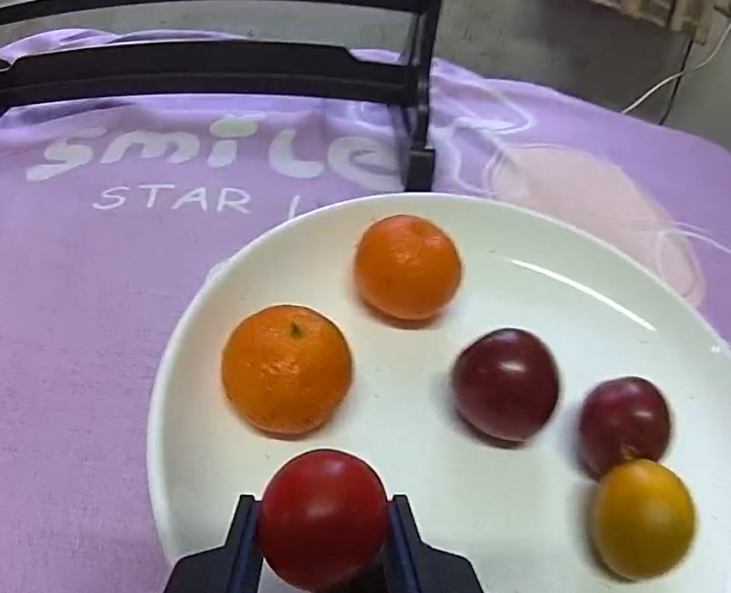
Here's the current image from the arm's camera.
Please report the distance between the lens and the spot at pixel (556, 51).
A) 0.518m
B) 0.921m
B) 0.921m
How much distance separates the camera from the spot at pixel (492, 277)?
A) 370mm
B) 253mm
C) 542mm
B) 253mm
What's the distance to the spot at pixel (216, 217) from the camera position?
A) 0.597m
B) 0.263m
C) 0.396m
B) 0.263m
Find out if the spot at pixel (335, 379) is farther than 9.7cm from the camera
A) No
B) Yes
B) Yes
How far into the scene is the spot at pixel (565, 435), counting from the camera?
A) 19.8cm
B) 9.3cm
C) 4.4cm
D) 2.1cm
A) 19.8cm
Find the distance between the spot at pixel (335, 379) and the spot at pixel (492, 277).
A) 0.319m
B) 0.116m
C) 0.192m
B) 0.116m
